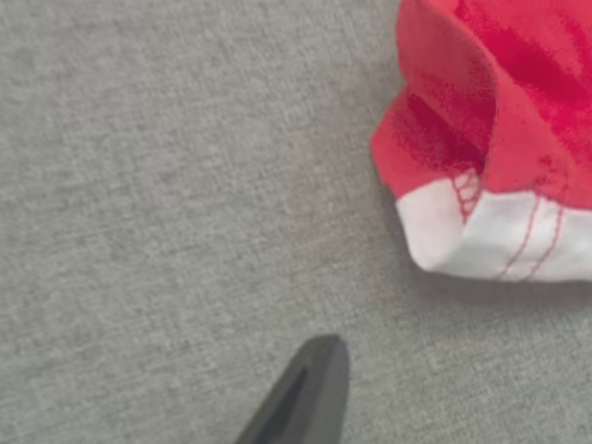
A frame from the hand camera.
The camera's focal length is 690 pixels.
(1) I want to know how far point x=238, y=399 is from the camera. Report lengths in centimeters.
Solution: about 13.9 centimeters
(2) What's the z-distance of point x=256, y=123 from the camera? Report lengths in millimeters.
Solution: about 161 millimeters
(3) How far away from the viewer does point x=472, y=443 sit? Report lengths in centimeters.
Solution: about 13.9 centimeters
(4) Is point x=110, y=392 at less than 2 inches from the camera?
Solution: no
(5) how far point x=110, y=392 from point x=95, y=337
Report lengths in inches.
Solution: about 0.4 inches
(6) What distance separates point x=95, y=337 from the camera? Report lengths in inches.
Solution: about 5.6 inches
